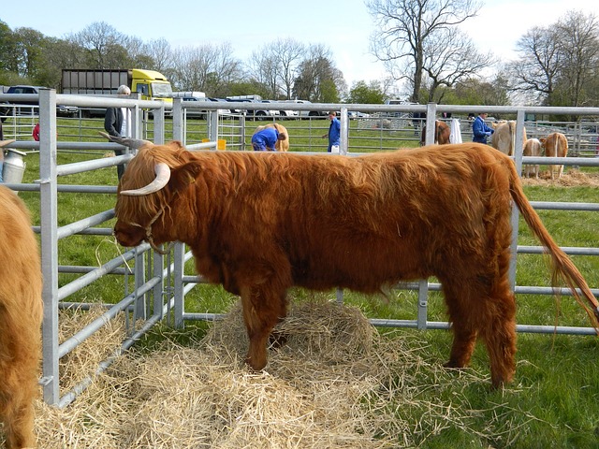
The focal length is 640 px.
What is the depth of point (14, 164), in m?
4.305
